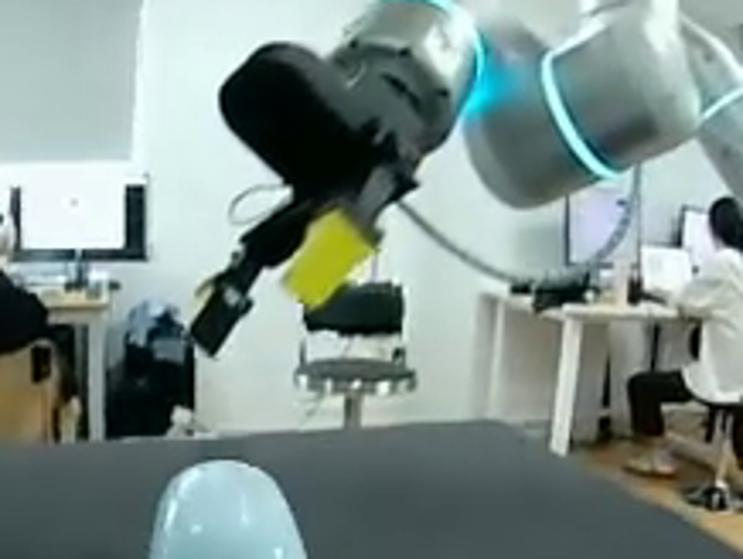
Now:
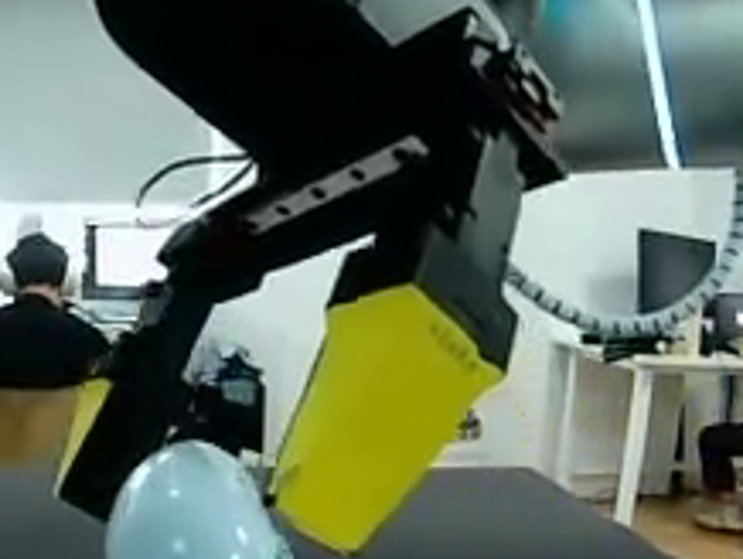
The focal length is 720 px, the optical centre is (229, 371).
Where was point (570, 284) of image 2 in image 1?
[498, 236]
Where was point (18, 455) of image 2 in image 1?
out of view
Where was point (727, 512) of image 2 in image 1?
[657, 457]
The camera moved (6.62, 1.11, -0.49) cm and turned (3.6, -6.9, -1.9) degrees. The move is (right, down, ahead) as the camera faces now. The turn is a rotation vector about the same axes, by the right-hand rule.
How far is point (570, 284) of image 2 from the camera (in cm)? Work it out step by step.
Match in image 1: (498, 236)
Lens distortion: too large to triangulate
Depth: about 276.3 cm
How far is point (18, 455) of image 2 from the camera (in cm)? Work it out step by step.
Match in image 1: out of view, so can't triangulate
Depth: about 162.1 cm
